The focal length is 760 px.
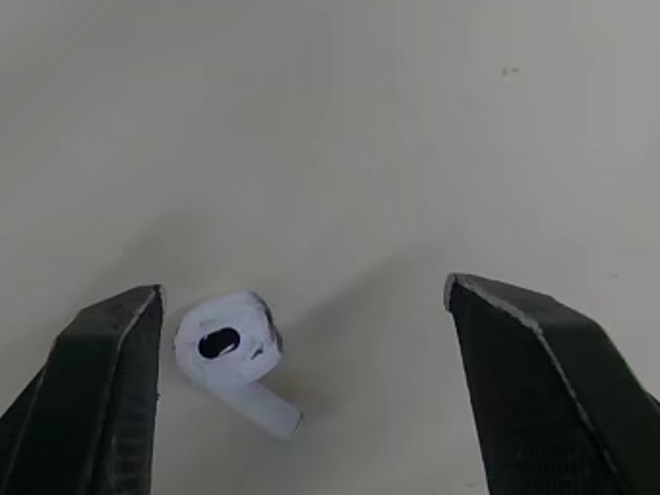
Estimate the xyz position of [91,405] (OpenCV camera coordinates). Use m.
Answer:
(-0.022, 0.015, 0.068)

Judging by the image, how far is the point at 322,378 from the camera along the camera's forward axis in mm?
125

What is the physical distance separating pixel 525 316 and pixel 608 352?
0.037 ft

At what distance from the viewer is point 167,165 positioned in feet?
0.360

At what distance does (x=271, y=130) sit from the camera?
0.365ft

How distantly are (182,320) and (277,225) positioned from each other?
21mm

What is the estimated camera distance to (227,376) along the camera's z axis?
0.391 ft

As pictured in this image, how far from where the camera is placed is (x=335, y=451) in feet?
0.419

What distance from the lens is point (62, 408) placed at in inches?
2.68

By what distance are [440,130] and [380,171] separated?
11 mm

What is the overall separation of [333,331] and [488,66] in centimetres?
4.8

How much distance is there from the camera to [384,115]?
114 millimetres

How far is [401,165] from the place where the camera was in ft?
0.385

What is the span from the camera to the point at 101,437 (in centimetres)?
6.6

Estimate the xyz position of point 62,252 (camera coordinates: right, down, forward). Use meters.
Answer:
(-0.040, 0.001, 0.111)

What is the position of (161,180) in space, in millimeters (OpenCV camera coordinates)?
(-25, -10, 111)
